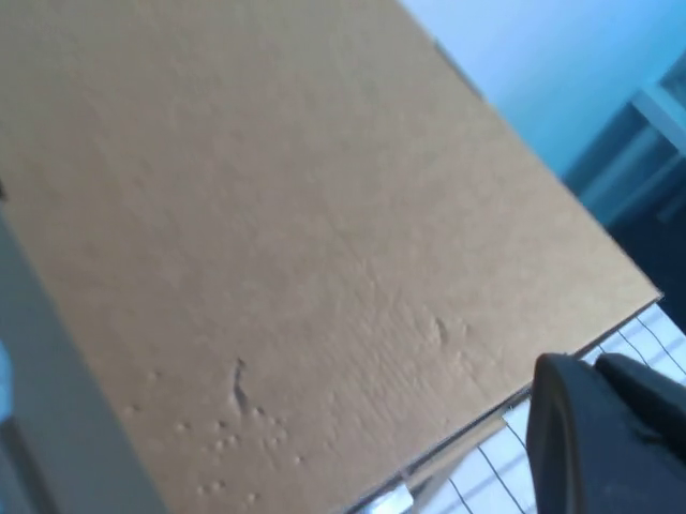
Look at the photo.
Operator: which is nearer, the spot at pixel (375, 153) or the spot at pixel (232, 397)
Robot: The spot at pixel (232, 397).
Operator: What's the z-distance of the spot at pixel (346, 125) from the camera in inches?
Robot: About 11.9 in.
Operator: The spot at pixel (364, 134) is how far from the camera in inches?
Robot: About 11.9 in.
Operator: how far away is the spot at pixel (475, 199) from the camera in this shot
(in inches)
Robot: About 11.8 in.
Operator: Along the viewing direction, how far away is the spot at pixel (430, 353) in inches?
Robot: About 9.8 in.
Operator: How far does the spot at pixel (422, 201) lie from the point of view of this shot in inches?
Robot: About 11.4 in.
Operator: The spot at pixel (475, 199) to the spot at pixel (364, 134), how far in inches?
Robot: About 2.3 in.
